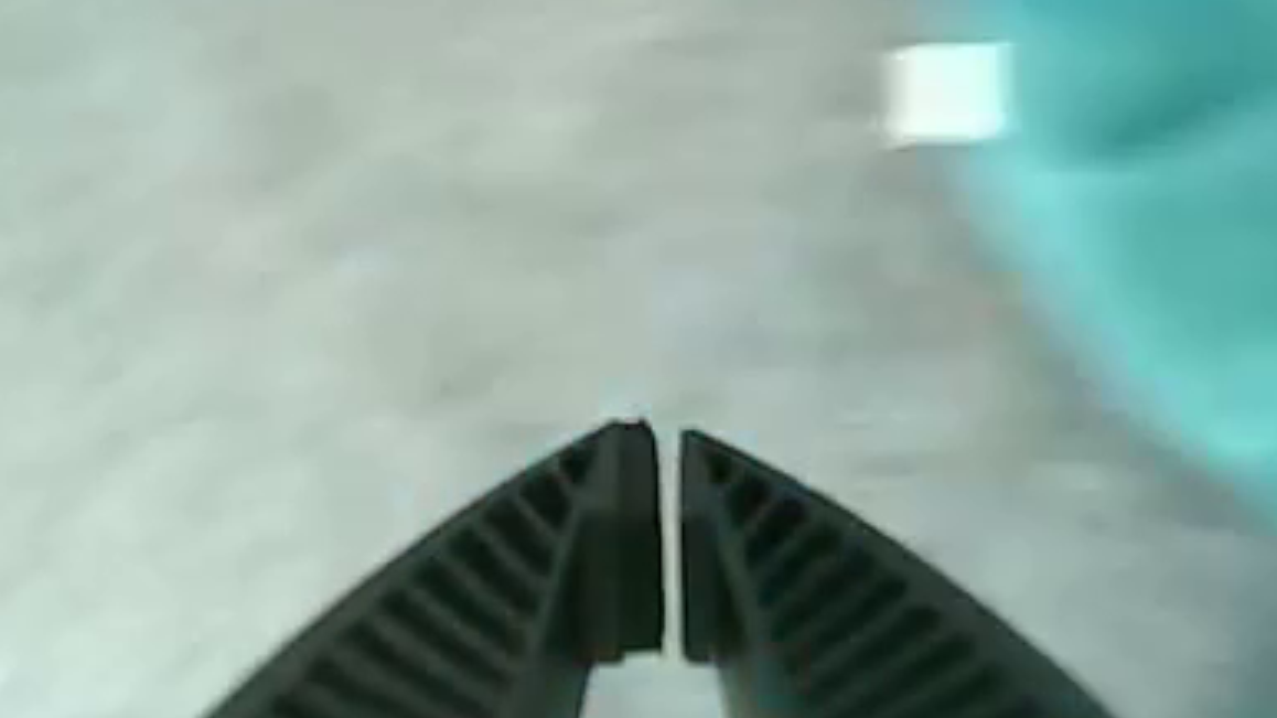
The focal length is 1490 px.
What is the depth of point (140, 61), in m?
0.30
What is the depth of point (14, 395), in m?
0.32
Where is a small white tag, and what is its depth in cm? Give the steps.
Location: (947, 94)
Opposite edges: (881, 95), (1007, 95)
Size in the image = 1007 - 881 = 126 px
Real size ≈ 1.9 cm
Distance from the camera = focal length * real size / size in the image = 1490 * 1.9 / 126 = 22.5 cm
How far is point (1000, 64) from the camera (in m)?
0.21
